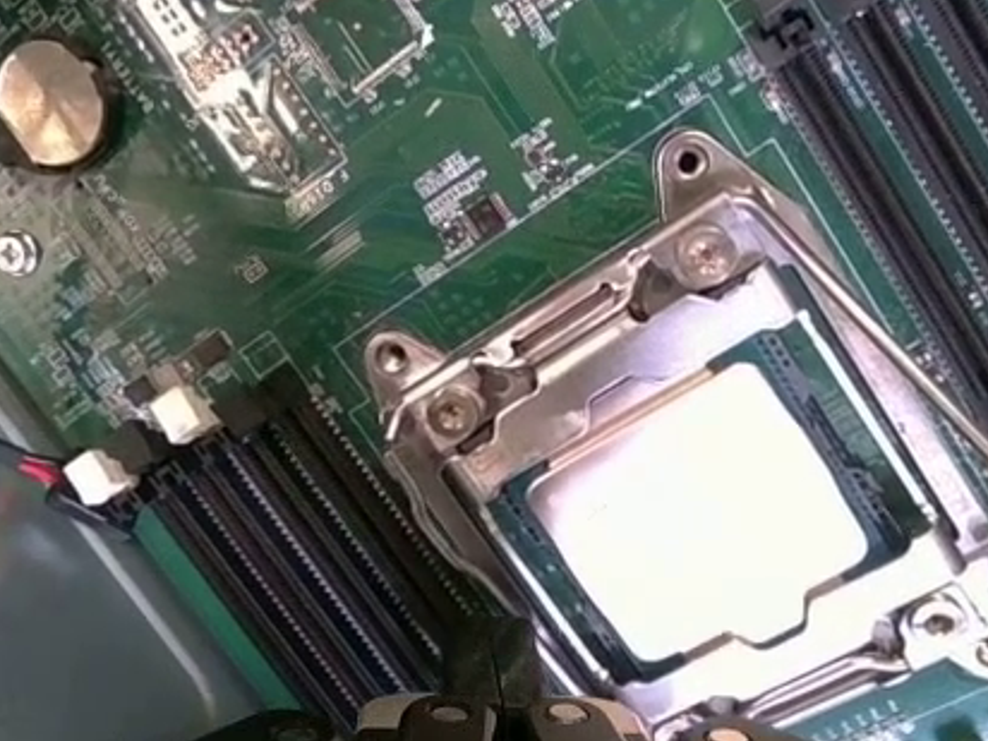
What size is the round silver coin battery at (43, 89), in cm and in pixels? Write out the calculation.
Physical size ≈ 2.1 cm
Edges: (14, 48), (91, 155)
Apparent size = √((91 − 14)² + (155 − 48)²) = 132 px
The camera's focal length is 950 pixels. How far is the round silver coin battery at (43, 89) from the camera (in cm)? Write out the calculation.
Depth = focal length × physical size ÷ apparent size = 950 × 2.1 ÷ 132 = 15.1 cm
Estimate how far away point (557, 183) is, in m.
0.148
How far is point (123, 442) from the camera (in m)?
0.155
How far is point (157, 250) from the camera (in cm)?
16.4
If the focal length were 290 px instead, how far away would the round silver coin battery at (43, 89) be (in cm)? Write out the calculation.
Depth = focal length × physical size ÷ apparent size = 290 × 2.1 ÷ 132 = 4.6 cm
